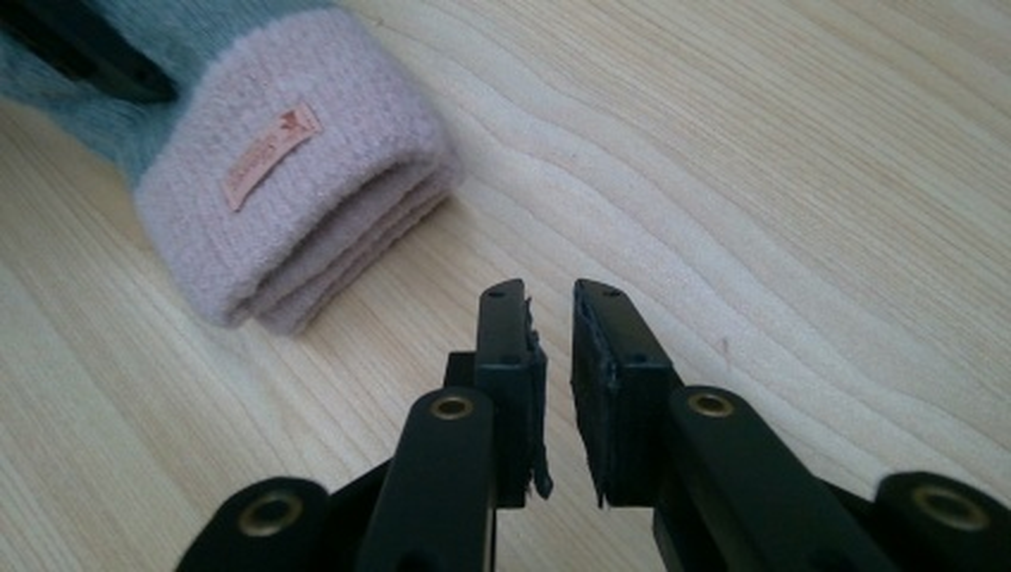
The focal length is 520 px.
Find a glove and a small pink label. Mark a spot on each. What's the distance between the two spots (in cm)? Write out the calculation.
Glove: at (289, 165), depth ≈ 13.5 cm
Small pink label: at (296, 125), depth ≈ 13.6 cm
Offset in the image plane ≈ 1.1 cm
Depth offset = 13.6 − 13.5 = 0.1 cm
Total distance = √(offset in the image plane² + depth offset²) = √(1.1² + 0.1²) = 1.1 cm
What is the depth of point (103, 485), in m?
0.151
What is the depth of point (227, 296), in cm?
13.6
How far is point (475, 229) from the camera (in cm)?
16.6
